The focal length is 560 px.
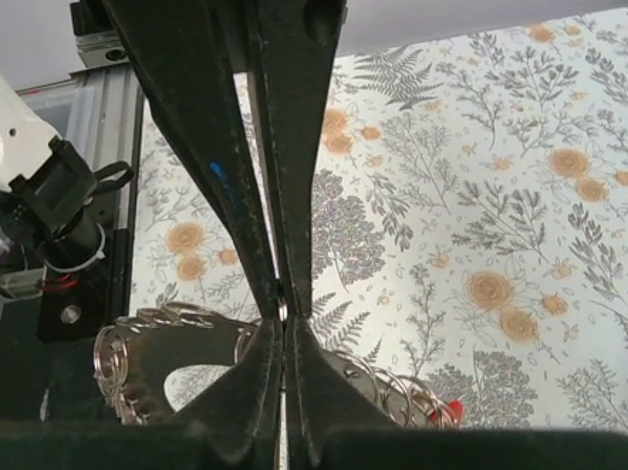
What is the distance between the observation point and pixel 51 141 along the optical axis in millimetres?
462

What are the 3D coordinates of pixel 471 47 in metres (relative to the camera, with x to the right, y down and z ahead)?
(0.198, -0.237, 0.723)

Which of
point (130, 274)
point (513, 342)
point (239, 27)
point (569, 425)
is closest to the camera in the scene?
point (239, 27)

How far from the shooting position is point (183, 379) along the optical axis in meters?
0.482

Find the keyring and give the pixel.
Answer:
(137, 350)

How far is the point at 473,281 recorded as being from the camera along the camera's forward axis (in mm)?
514

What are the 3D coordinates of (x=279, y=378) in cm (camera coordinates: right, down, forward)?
(-0.6, 2.6, 10.0)

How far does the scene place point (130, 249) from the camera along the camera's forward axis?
0.578 m

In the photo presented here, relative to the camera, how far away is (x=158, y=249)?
0.574m

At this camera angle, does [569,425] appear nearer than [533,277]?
Yes

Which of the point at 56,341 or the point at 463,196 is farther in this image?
the point at 463,196

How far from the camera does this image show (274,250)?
0.509ft

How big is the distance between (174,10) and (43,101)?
2.467 ft

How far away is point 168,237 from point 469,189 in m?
0.316

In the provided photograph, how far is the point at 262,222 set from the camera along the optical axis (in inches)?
5.34

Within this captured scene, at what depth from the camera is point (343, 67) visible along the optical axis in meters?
0.724

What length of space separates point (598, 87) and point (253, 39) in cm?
65.1

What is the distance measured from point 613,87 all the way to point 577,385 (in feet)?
1.239
